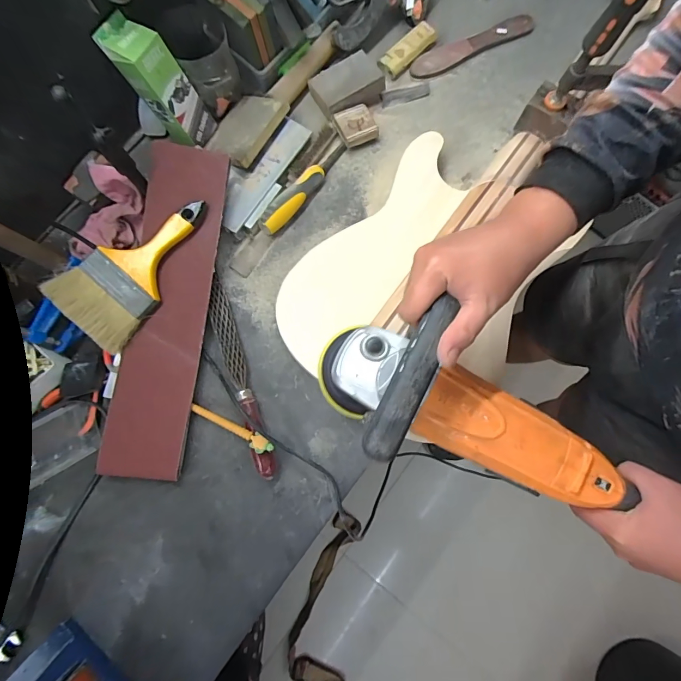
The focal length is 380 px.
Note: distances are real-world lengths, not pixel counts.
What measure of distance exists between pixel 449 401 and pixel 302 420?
0.766ft

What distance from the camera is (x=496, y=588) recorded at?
123.6 cm

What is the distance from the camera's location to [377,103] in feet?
2.02

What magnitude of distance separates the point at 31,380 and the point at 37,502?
16.7cm

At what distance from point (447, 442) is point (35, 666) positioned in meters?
0.55

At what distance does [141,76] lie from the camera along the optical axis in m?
0.48

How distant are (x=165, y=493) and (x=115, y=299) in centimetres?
26.5

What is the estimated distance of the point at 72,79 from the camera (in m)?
0.46

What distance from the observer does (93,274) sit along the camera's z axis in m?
0.49

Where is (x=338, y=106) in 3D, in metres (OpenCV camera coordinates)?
(-0.004, -0.356, 0.580)

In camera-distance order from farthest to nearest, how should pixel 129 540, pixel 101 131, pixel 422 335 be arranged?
pixel 129 540 → pixel 101 131 → pixel 422 335

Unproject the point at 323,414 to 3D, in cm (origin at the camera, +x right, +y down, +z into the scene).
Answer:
(-2.4, 10.3, 53.4)

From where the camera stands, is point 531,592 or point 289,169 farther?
point 531,592

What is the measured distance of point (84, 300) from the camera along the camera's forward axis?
0.48 metres

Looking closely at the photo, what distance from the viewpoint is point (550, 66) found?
0.64 metres

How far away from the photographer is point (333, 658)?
1139 mm

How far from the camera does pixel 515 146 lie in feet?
1.99

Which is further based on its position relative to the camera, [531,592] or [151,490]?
[531,592]

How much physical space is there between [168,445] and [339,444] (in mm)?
230

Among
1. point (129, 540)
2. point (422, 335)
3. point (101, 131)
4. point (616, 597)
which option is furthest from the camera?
point (616, 597)

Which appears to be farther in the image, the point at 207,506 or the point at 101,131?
the point at 207,506

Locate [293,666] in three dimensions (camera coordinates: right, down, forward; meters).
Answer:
(-0.139, 0.962, 1.126)

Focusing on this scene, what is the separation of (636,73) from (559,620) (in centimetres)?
147.4
